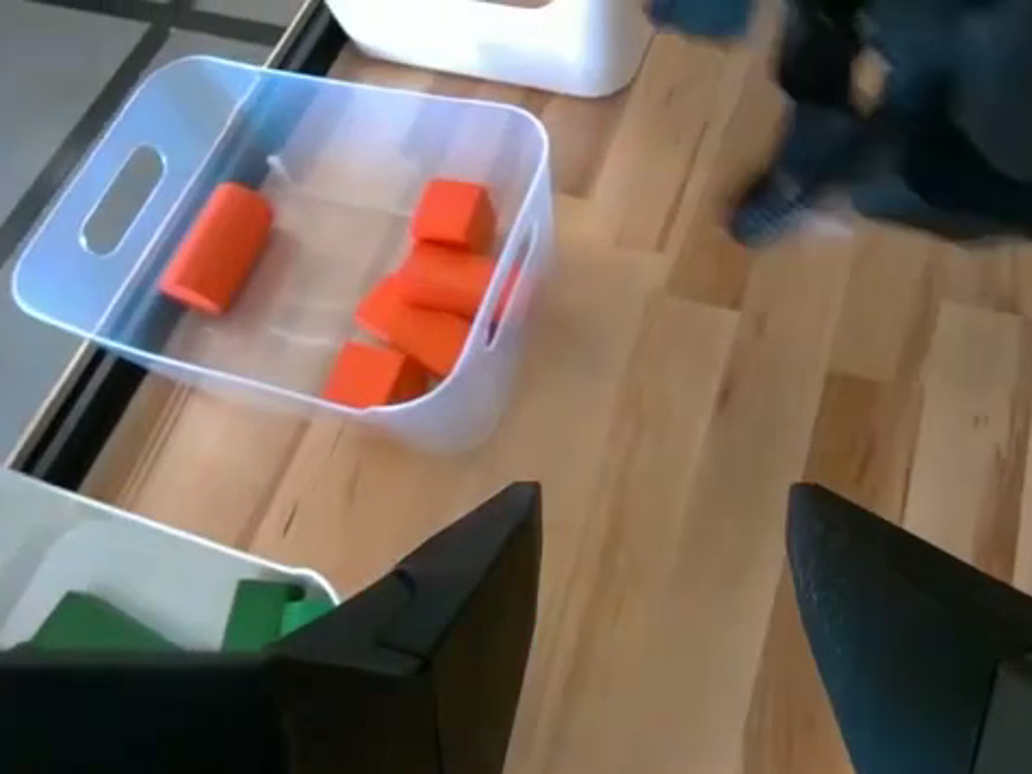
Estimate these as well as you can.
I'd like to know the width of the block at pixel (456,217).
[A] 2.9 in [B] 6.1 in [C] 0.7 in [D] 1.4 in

[D]

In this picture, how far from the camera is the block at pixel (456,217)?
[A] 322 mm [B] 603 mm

[A]

